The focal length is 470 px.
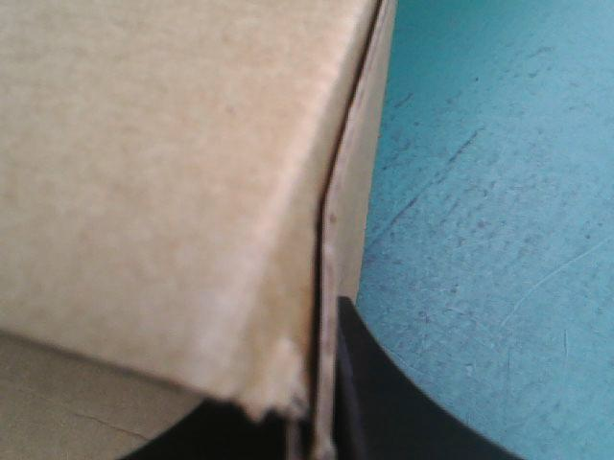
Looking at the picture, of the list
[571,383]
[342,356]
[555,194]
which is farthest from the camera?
[555,194]

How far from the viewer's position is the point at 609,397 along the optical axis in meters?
0.217

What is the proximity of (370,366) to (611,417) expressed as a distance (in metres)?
0.191

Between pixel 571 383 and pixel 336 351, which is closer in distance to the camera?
pixel 336 351

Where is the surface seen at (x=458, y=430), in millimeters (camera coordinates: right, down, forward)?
(21, 31, 66)

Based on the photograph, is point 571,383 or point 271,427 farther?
point 571,383

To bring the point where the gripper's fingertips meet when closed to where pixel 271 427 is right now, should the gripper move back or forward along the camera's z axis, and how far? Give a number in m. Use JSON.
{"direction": "back", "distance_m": 0.055}

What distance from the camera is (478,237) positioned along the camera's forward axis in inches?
10.00

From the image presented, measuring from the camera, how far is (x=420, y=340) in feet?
0.777

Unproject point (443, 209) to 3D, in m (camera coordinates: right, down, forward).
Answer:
(0.076, 0.001, 0.263)

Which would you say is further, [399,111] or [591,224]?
[399,111]

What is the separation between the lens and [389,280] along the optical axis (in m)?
0.251

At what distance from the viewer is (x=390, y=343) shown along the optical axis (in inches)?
9.37

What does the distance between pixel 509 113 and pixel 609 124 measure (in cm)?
5.3

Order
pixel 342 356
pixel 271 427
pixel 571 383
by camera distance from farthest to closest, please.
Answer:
pixel 571 383 → pixel 342 356 → pixel 271 427

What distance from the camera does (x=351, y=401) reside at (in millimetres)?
74

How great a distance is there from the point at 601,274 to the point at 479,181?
0.075m

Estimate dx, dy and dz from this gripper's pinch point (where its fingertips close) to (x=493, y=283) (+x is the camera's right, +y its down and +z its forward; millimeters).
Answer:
(94, 7, 121)

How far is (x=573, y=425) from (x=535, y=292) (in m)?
0.061

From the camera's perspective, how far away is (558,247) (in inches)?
9.72

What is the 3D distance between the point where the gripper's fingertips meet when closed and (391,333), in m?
0.129

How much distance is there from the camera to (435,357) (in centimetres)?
23.3

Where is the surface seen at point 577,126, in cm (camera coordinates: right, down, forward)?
(15.4, -4.6, 27.3)

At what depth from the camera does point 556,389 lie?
221 mm

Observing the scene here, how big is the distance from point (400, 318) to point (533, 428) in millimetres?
75

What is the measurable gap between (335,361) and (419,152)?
0.209 meters

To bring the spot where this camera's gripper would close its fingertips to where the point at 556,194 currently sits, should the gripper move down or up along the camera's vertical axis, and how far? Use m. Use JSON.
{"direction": "up", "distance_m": 0.040}
